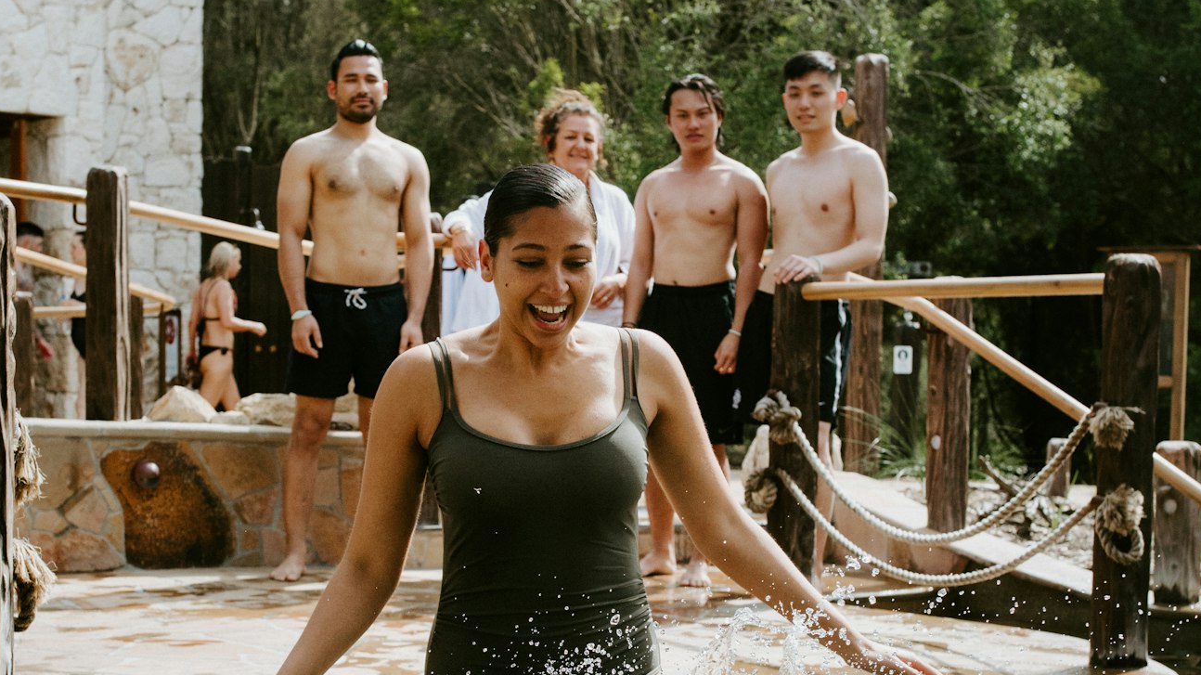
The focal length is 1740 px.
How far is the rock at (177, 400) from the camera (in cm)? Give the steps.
Opposite edges: (148, 414), (216, 417)
Real size ≈ 36.1 cm
Size in pixels = √((216 - 148)² + (417 - 414)²) = 68 px
Depth = focal length · real size / size in pixels = 1740 · 36.1 / 68 = 923.7 cm
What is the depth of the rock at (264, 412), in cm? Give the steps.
Opposite edges: (225, 415), (292, 423)
Real size ≈ 33.7 cm
Size in pixels = √((292 - 225)² + (423 - 415)²) = 67 px
Depth = focal length · real size / size in pixels = 1740 · 33.7 / 67 = 875.2 cm
